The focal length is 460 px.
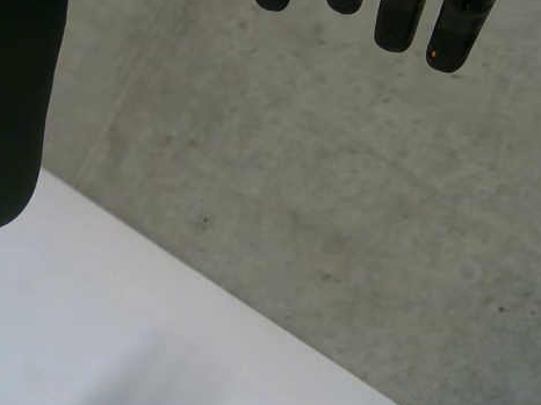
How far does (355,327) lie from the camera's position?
707 millimetres

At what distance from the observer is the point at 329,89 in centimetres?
64.3

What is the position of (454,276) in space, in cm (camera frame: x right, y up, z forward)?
(26.4, -10.6, 67.1)

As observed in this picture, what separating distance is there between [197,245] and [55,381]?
0.340 m

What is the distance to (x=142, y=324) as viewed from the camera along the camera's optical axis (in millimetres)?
528

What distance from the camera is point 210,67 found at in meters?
0.657

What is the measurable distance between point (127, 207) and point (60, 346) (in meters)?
0.317

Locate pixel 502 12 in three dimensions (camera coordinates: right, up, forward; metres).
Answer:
(0.306, 0.252, 0.596)

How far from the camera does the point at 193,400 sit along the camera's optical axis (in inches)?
18.16

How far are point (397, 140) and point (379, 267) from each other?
18.7 centimetres

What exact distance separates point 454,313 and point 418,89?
1.075 ft

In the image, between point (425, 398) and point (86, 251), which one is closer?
point (86, 251)

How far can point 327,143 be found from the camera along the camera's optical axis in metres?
0.658

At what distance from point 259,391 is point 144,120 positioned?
1.358ft

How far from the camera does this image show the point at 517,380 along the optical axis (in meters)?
0.690

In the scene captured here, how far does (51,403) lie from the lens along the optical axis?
0.374 metres

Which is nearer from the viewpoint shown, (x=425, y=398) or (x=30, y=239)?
(x=30, y=239)

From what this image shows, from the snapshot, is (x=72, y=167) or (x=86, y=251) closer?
(x=86, y=251)

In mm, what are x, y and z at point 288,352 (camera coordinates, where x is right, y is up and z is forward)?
(25, -211, 662)

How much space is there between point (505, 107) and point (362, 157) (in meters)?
0.200

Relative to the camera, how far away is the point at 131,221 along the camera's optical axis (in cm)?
71.9
